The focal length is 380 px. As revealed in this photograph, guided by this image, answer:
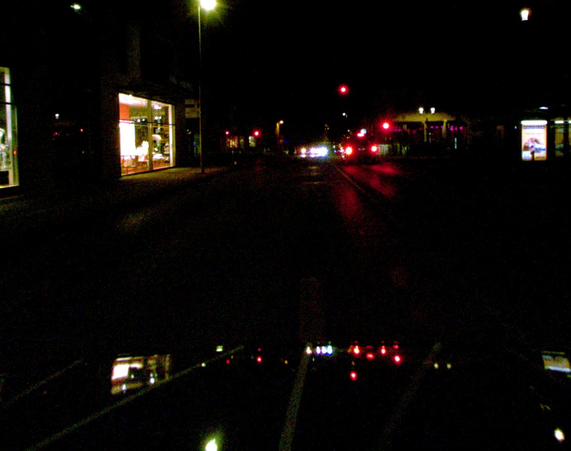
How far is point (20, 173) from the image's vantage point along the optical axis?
11116 mm

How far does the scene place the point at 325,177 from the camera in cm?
1716

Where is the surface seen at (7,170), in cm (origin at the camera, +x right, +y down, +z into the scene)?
(-745, -155, 1083)

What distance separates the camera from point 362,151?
76.4 ft

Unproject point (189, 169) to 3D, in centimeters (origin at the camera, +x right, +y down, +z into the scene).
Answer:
(-532, -318, 2182)

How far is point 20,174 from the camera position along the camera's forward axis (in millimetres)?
11123

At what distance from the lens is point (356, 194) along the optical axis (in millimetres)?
11581

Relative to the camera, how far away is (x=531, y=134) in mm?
16743

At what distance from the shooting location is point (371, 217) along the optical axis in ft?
26.7

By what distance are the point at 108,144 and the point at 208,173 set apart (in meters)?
5.14

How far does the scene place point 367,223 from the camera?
7671 millimetres

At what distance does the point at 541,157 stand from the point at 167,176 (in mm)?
17354

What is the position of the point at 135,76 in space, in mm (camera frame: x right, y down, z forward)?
(-6645, -6588, 16655)

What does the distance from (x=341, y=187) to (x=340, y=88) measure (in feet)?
71.4

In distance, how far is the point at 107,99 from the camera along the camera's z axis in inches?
582
